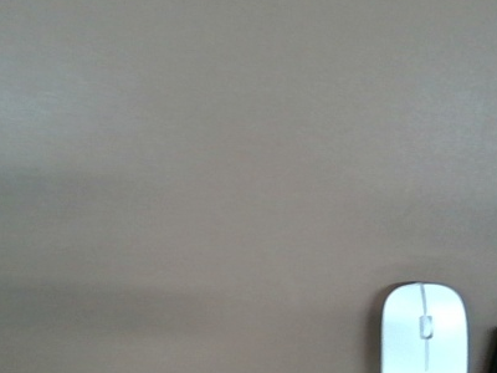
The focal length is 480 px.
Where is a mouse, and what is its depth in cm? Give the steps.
Position in the image: (425, 325)
Opposite edges: (382, 358), (468, 359)
Apparent size = √((468 - 382)² + (359 - 358)²) = 86 px
True size ≈ 5.7 cm
Distance from the camera = focal length × true size / apparent size = 480 × 5.7 / 86 = 31.8 cm
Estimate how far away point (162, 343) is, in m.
0.35
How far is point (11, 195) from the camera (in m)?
0.33
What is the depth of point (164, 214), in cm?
33.1
